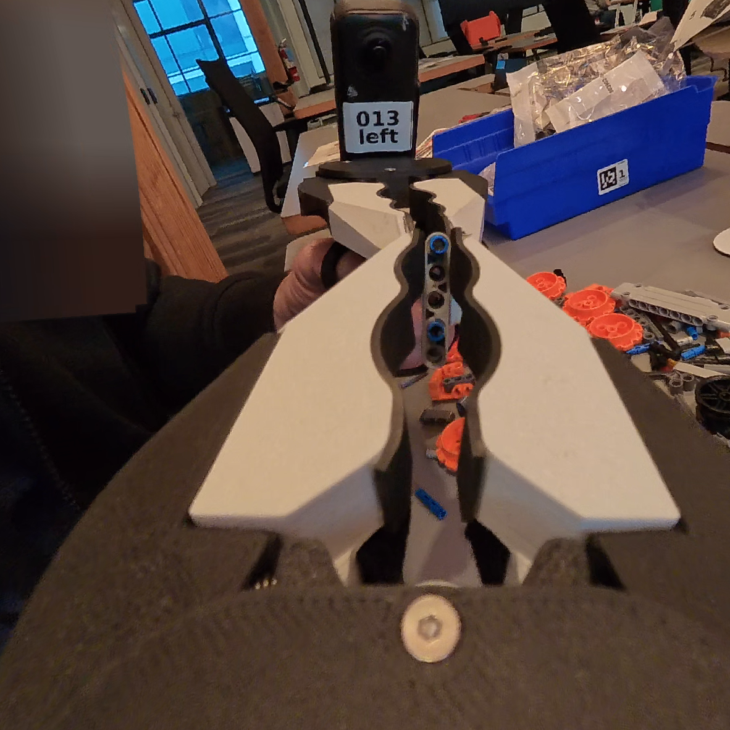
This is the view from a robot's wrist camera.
Input: Give the 3D distance separating the black wheel at <729, 398> and pixel <246, 480>. In cm, please.
Output: 27.5 centimetres
Input: dist pixel <133, 636> to pixel <325, 562>, in cm?
Output: 2.0 centimetres
Input: Work out how far pixel <667, 435> is from pixel <654, 165>. In cm, please.
Output: 57.3 centimetres
Input: Please determine whether the black wheel at <729, 398> is closer to the camera than pixel <315, 419>. Yes or no?
Output: no
Input: Is it pixel <654, 165> or pixel <667, 435> that's farther from the camera?
Output: pixel <654, 165>
Input: how far pixel <315, 419> from pixel <226, 234>
In cm, please.
Output: 414.8 centimetres
Input: Which has the larger depth value, pixel <133, 636> or pixel <226, 234>?
Output: pixel <226, 234>
